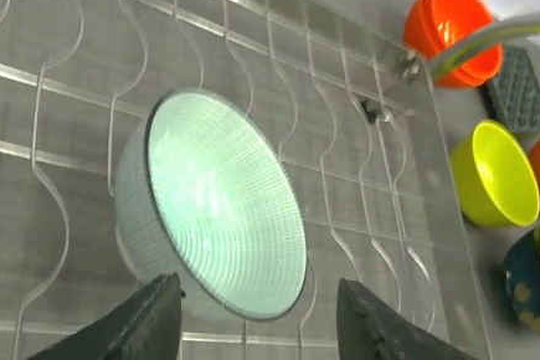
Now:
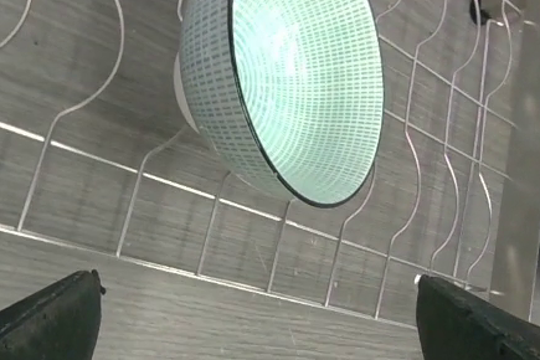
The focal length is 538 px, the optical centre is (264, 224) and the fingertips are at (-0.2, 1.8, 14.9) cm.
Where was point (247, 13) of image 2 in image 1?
[166, 175]
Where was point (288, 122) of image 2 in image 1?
[225, 254]
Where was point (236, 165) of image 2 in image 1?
[188, 298]
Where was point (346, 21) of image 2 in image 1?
[251, 160]
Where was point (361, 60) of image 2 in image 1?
[273, 187]
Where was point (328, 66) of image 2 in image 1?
[247, 199]
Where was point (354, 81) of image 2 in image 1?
[272, 205]
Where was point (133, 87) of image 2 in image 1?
[86, 250]
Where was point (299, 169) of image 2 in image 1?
[245, 291]
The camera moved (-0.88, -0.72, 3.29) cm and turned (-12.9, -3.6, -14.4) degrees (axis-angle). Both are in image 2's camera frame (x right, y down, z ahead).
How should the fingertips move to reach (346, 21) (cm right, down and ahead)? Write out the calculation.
In image 1: (251, 160)
Lens distortion: small
Without the rotation = (251, 160) rotated by (12.9, 3.6, 14.4) degrees = (318, 36)
Shift in x = 318 - 346 = -28 px
Pixels from centre = 318 - 264 = 54 px
Depth = (focal length × move right - pixels from centre × move ahead) / shift = (538 × (-0.88) - 54 × 3.29) / (-28) = (-473.44 - 177.66) / (-28) = -651.1 / (-28) = 23.3 cm
Right of the camera = (x - centre x) × depth / focal length = (346 - 264) × 23.3 / 538 = 3.6 cm
Down from the camera = (y - centre y) × depth / focal length = (21 - 224) × 23.3 / 538 = -8.8 cm
From the fingertips = (right, down, depth) - fingertips = (3.6, -8.8, 23.3) - (-0.2, 1.8, 14.9) = (3.8, -10.6, 8.4) cm
Is that point where the fingertips would close? no
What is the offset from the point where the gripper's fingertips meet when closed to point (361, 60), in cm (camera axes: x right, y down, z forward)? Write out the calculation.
In image 1: (273, 187)
Lens distortion: small
Without the rotation = (273, 187) rotated by (12.9, 3.6, 14.4) degrees = (333, 70)
Shift in x = 333 - 361 = -28 px
Pixels from centre = 333 - 264 = 69 px
Depth = (focal length × move right - pixels from centre × move ahead) / shift = (538 × (-0.88) - 69 × 3.29) / (-28) = (-473.44 - 227.01) / (-28) = -700.45 / (-28) = 25.0 cm
Right of the camera = (x - centre x) × depth / focal length = (361 - 264) × 25.0 / 538 = 4.5 cm
Down from the camera = (y - centre y) × depth / focal length = (60 - 224) × 25.0 / 538 = -7.6 cm
From the fingertips = (right, down, depth) - fingertips = (4.5, -7.6, 25.0) - (-0.2, 1.8, 14.9) = (4.7, -9.4, 10.1) cm
Is that point where the fingertips would close? no
